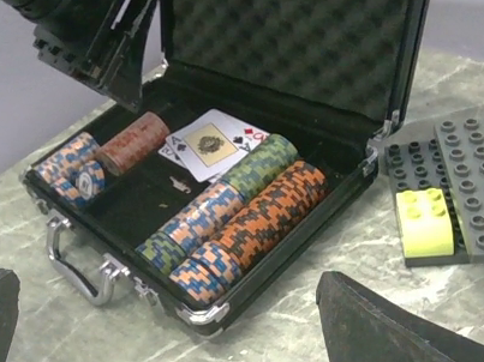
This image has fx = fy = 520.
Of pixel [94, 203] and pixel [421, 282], pixel [421, 282] is lower.
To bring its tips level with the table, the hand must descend 0.213 m.
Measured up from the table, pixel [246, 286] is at 0.030 m.
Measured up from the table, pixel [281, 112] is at 0.039 m.
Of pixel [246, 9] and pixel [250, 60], pixel [250, 60] is lower.
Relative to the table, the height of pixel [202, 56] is 0.054 m.
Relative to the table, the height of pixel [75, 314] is 0.000 m.
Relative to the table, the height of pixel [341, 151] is 0.033 m.
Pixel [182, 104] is 0.020 m above the table.
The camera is 0.324 m above the table.
